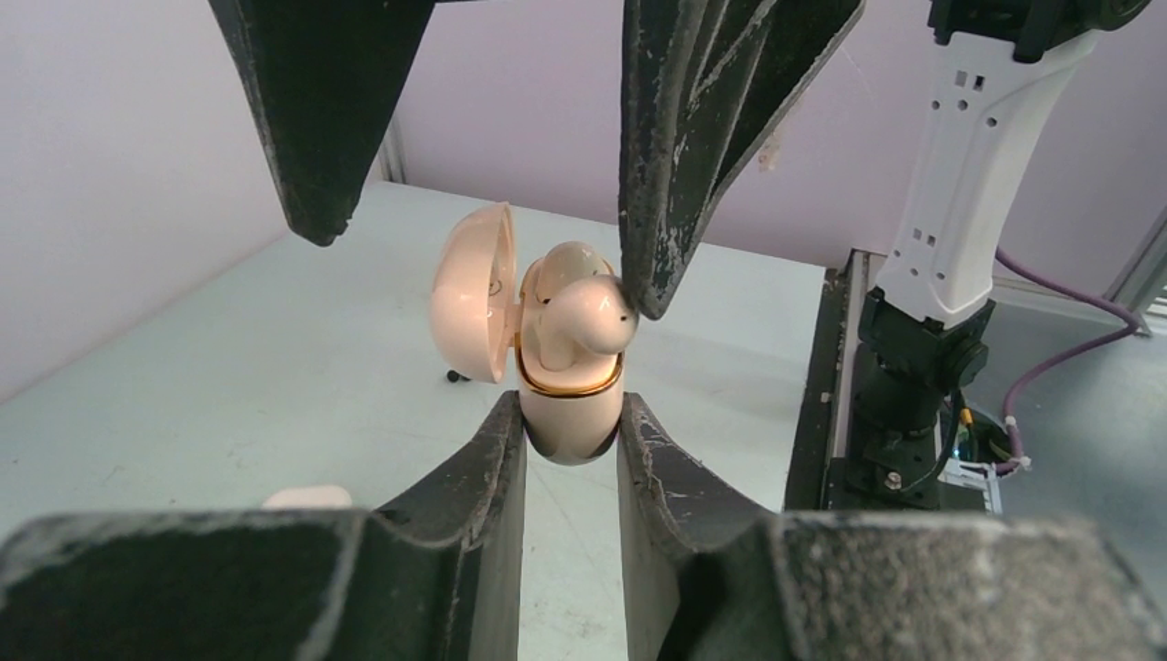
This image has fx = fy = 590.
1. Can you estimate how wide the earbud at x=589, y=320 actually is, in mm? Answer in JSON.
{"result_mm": 13}
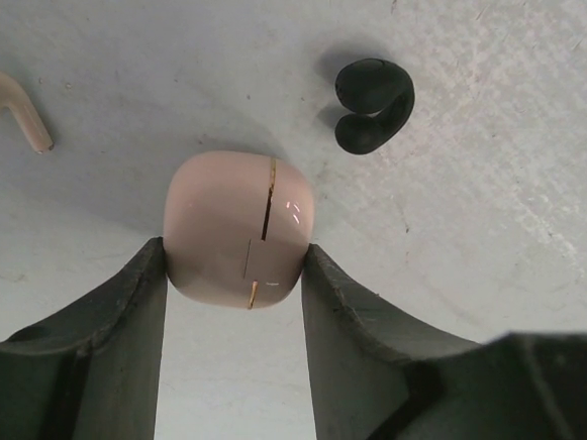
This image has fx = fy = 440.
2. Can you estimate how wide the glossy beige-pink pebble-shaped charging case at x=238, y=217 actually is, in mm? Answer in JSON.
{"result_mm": 43}
